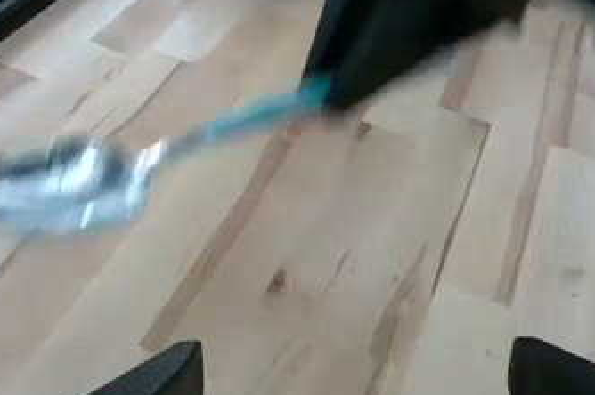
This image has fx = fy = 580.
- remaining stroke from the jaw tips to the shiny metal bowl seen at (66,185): 9.0 centimetres
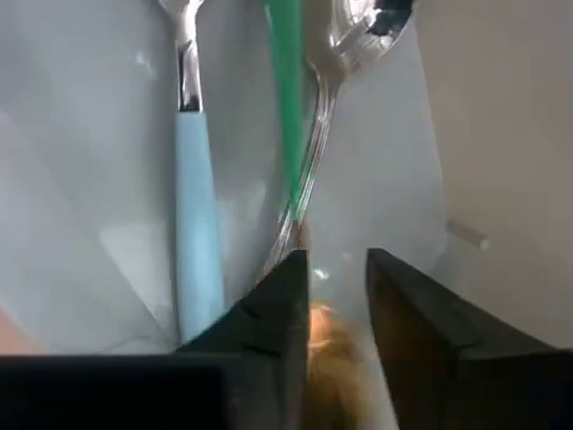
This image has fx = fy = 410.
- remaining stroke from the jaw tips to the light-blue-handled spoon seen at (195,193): 2.1 centimetres
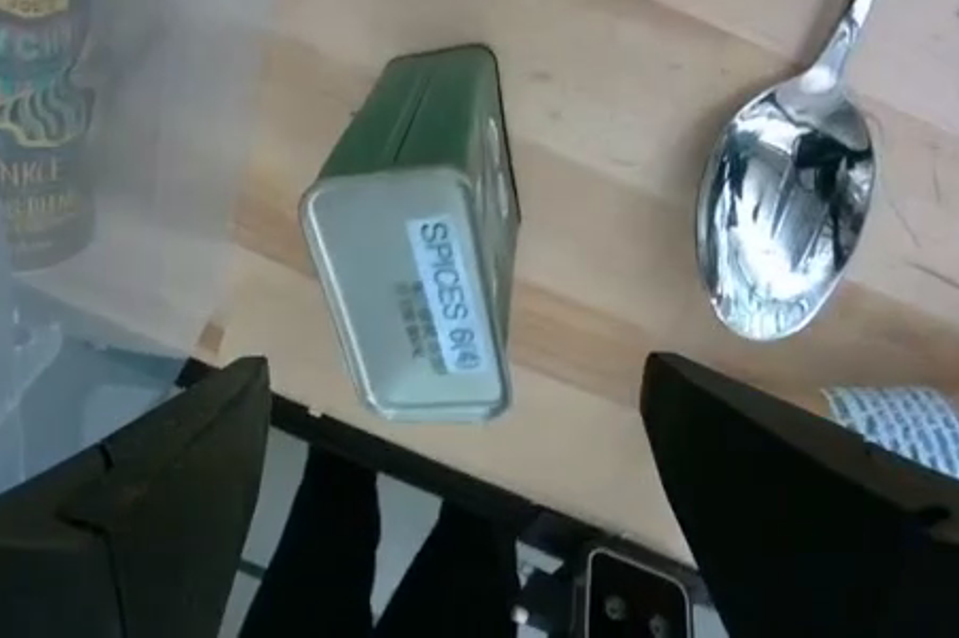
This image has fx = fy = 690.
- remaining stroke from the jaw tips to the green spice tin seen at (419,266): 2.5 centimetres
